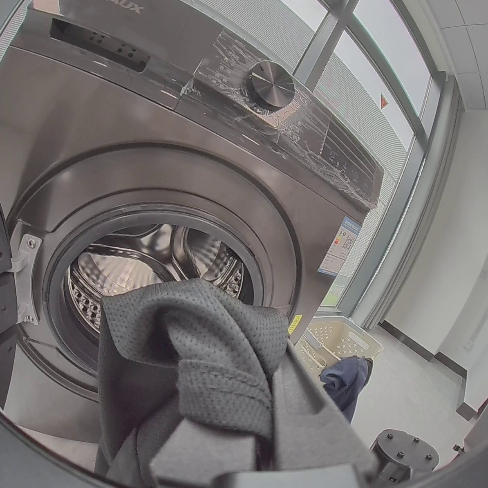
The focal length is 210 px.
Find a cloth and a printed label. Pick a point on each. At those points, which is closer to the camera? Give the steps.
Cloth: pixel (345, 377), depth ~ 49.8 cm
Printed label: pixel (348, 233), depth ~ 38.2 cm
Depths: 38.2 < 49.8
Closer: printed label
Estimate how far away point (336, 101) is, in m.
1.155
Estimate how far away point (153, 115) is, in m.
0.189
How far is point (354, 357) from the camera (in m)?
0.547
